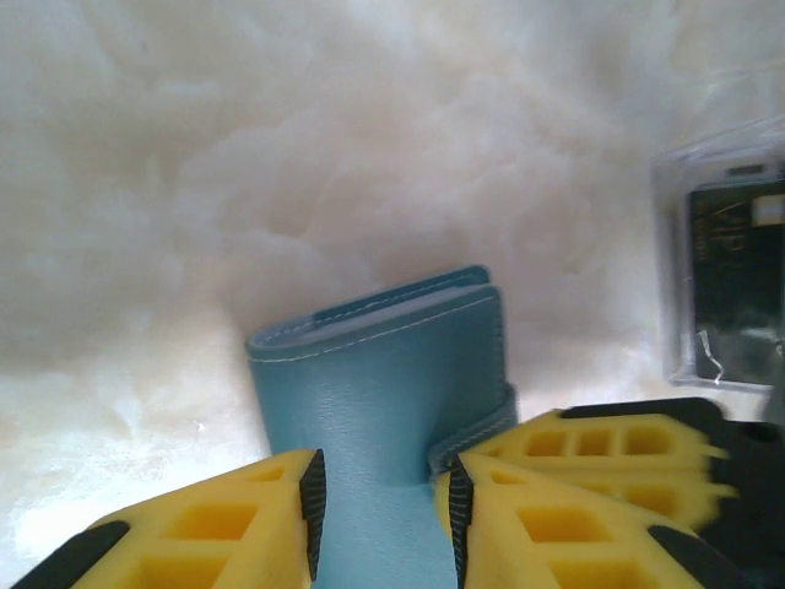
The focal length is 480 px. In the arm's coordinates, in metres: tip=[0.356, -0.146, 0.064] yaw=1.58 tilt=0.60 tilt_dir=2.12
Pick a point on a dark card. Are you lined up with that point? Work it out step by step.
Dark card: at (736, 270)
Spot straight below the gripper: (325, 418)
Error right in the image ≈ 0.171 m
Error up in the image ≈ 0.030 m
Image right, in the arm's axes = (cos(yaw), sin(yaw)) = (cos(1.58), sin(1.58)) = (-0.009, 1.000)
Image up, in the arm's axes = (-sin(yaw), cos(yaw)) = (-1.000, -0.009)
Move = error right × image right + error up × image up = 0.171 × (-0.009, 1.000) + 0.030 × (-1.000, -0.009) = (-0.032, 0.171) m
Target = tip + move = (0.356, -0.146) + (-0.032, 0.171) = (0.324, 0.025) m
Length of the move = √((-0.032)² + 0.171²) = 0.174 m
Lined up (within 0.02 m)? 0.174 ≥ 0.02, so no
